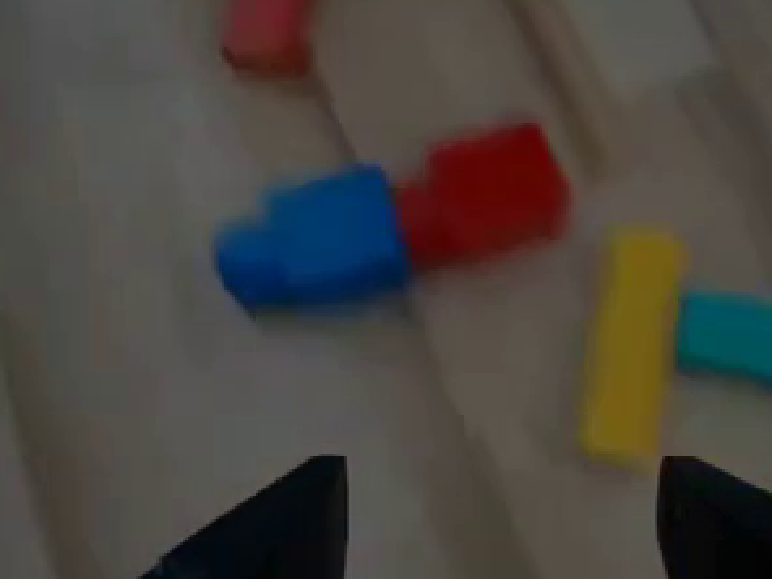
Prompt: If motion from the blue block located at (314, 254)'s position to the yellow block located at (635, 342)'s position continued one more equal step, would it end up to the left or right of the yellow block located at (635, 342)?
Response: right

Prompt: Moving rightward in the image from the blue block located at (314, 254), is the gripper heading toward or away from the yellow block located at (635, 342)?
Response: toward

